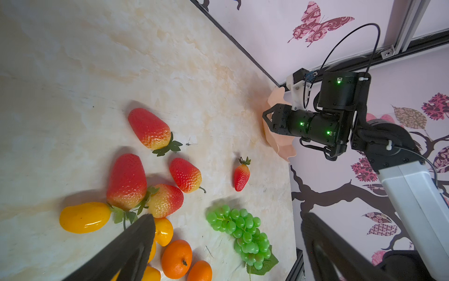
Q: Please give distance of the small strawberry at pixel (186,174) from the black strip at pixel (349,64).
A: Close to 818 mm.
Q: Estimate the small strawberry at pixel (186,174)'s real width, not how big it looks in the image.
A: Approximately 40 mm.
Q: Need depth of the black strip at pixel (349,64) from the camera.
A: About 680 mm from the camera.
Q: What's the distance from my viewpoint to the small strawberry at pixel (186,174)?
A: I'd say 240 mm.
